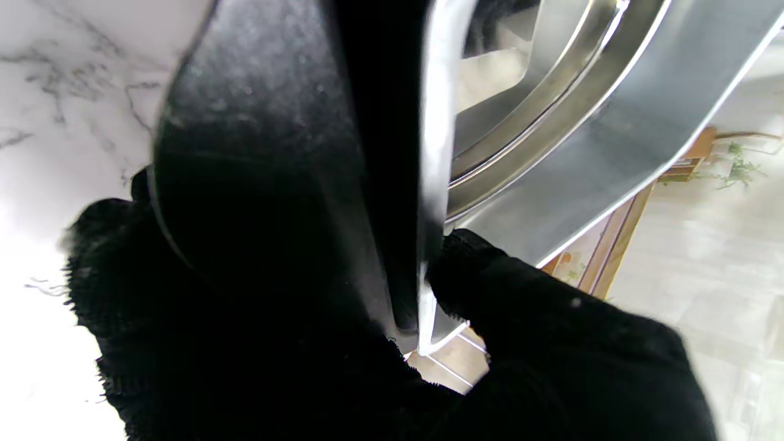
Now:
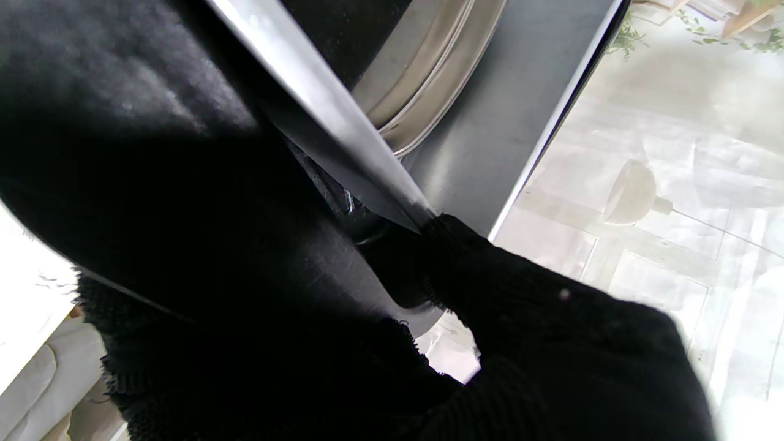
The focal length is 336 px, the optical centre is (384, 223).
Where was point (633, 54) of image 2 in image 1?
[752, 185]
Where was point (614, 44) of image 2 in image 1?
[729, 177]
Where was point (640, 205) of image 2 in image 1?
out of view
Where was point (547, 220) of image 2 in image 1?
[704, 357]
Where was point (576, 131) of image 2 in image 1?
[713, 267]
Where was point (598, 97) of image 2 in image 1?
[726, 231]
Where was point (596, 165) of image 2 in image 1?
[742, 301]
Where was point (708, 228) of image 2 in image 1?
out of view
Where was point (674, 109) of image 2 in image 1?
out of view
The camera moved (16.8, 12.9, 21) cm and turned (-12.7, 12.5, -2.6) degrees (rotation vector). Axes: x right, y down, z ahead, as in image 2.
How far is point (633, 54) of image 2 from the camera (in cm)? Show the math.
Match in image 1: (752, 185)
Lens distortion: too large to triangulate
Estimated depth ≈ 75.5 cm
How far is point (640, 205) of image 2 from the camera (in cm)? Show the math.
Match in image 1: out of view, so can't triangulate
Estimated depth ≈ 58.0 cm
